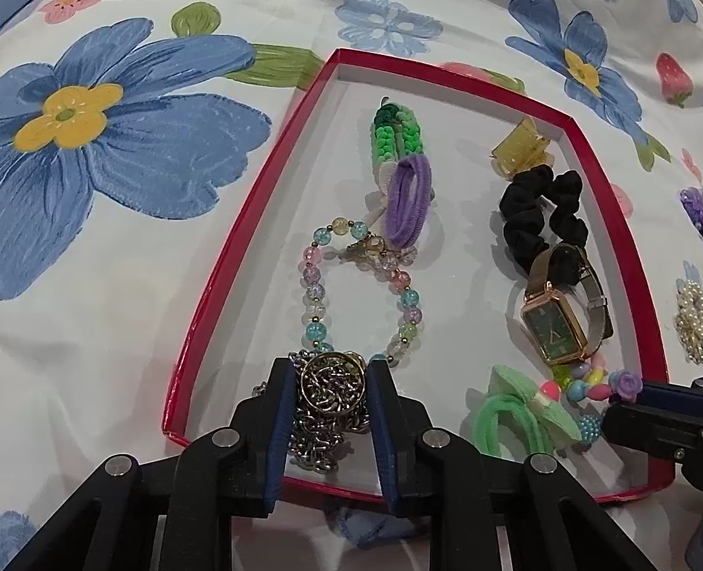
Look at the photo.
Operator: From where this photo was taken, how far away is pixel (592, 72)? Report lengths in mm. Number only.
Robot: 386
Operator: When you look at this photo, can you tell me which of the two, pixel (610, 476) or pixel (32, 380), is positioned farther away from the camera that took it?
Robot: pixel (610, 476)
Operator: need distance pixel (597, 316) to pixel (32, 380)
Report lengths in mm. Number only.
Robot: 267
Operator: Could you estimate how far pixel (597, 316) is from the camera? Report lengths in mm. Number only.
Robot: 163
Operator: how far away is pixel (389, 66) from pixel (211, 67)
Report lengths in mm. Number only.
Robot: 140
